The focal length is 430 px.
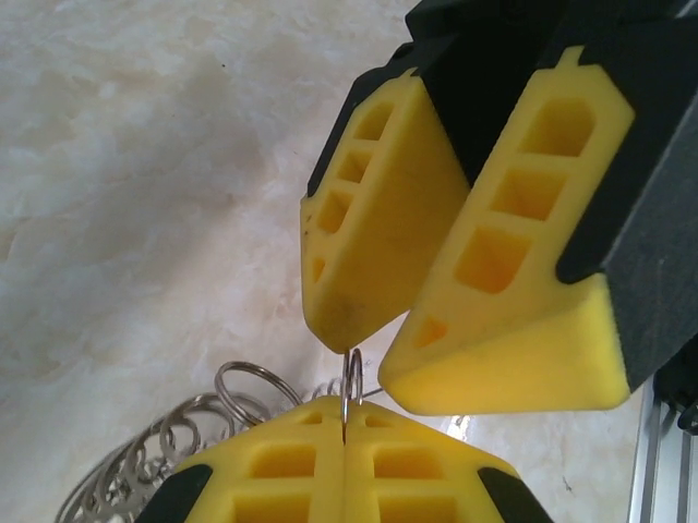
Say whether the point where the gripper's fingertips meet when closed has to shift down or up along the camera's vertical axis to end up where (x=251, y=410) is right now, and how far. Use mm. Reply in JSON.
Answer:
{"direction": "down", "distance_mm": 54}

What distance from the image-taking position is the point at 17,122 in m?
0.296

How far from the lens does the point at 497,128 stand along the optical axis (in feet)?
0.367

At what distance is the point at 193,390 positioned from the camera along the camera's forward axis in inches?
10.09

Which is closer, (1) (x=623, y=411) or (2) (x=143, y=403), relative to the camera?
(2) (x=143, y=403)

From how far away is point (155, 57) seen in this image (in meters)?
0.352

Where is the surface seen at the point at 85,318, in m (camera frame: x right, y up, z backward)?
(-0.154, -0.032, -0.256)

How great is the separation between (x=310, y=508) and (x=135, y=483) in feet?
0.732

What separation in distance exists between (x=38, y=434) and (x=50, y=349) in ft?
0.151

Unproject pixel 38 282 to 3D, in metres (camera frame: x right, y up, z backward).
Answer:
(-0.184, -0.011, -0.257)

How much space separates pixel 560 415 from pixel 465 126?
28.9 cm

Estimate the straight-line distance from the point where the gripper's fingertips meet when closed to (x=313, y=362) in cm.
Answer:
19.3

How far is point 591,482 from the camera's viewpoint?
0.990ft

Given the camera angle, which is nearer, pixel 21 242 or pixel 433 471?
pixel 433 471

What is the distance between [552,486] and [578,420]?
0.056 metres

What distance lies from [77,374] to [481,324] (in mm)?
254

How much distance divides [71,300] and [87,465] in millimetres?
96

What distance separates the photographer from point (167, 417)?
0.246 m

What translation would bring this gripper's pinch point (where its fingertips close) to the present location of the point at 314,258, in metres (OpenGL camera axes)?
(-0.007, 0.036, -0.005)

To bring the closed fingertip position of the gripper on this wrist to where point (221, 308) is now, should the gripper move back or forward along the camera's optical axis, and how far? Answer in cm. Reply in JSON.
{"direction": "forward", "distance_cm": 18.7}

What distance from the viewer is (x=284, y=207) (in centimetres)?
32.6

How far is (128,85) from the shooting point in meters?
0.334

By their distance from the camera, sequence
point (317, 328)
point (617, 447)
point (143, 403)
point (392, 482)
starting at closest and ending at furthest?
point (392, 482)
point (317, 328)
point (143, 403)
point (617, 447)

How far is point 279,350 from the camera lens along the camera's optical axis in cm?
28.1

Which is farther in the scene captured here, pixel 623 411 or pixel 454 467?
pixel 623 411

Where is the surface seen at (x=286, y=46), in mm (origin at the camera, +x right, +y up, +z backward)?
(-52, 205, -400)

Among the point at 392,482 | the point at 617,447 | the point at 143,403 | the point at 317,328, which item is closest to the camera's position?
the point at 392,482
